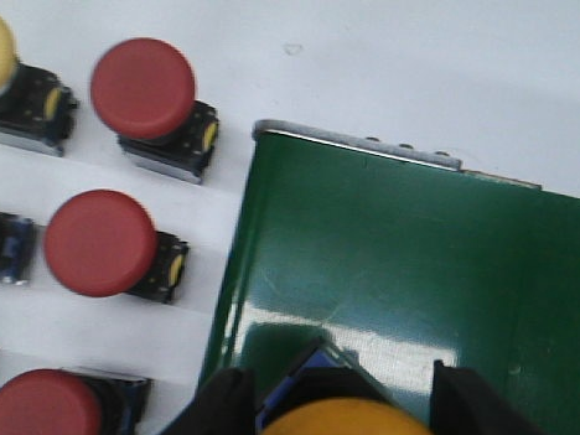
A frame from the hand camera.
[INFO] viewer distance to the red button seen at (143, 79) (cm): 22
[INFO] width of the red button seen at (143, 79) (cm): 4
